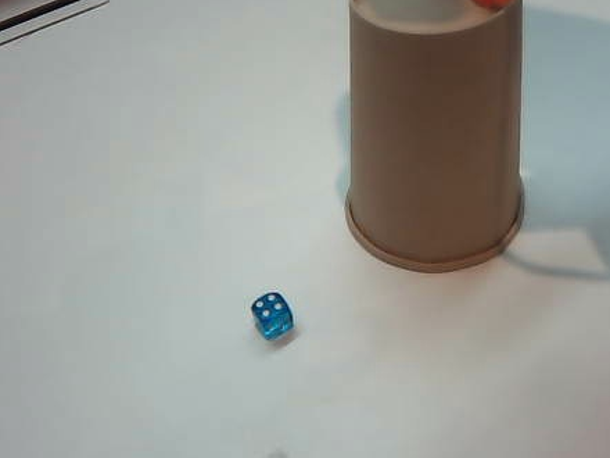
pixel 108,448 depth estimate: 0.207 metres
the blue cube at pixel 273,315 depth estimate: 0.219 metres
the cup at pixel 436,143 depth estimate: 0.201 metres
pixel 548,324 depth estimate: 0.213 metres
